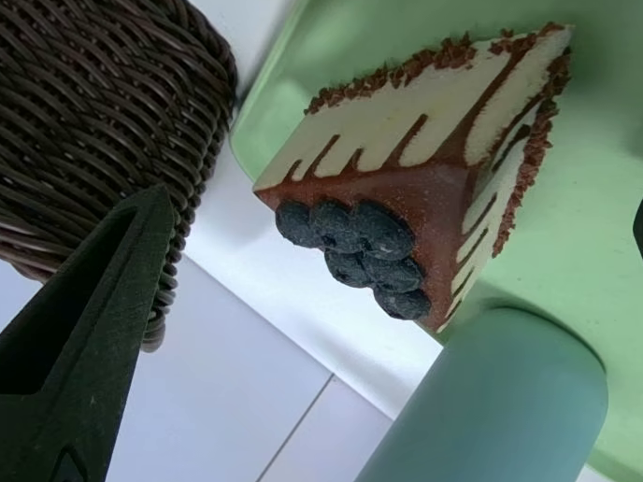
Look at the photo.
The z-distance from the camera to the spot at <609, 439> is eleven inches.
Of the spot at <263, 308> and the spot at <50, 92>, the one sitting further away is the spot at <263, 308>.
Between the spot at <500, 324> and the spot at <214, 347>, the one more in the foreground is the spot at <500, 324>.
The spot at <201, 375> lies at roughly twenty-seven inches from the camera.
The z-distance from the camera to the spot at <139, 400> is twenty-six inches.
